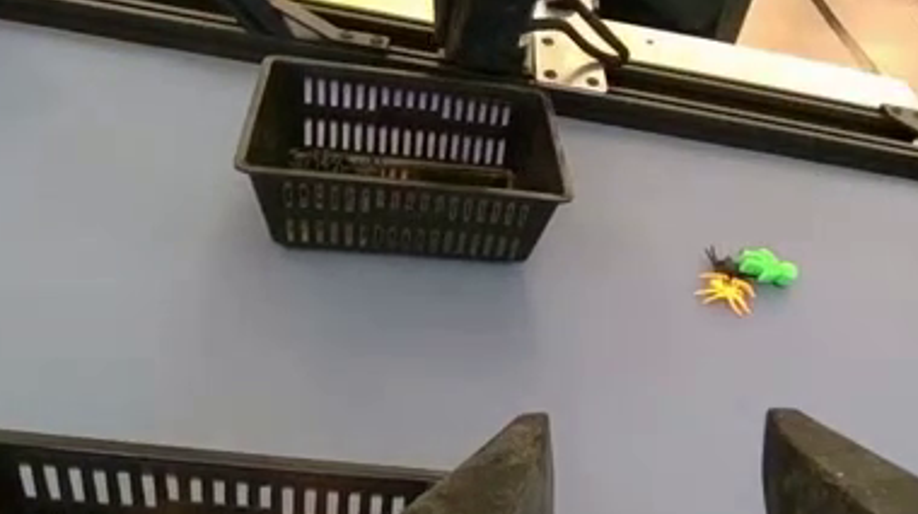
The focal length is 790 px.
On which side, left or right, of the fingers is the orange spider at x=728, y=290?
right
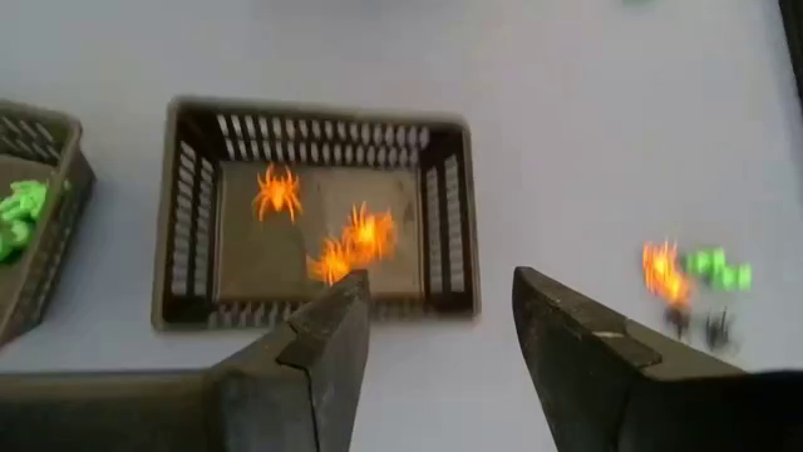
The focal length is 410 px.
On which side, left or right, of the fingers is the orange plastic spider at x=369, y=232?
left
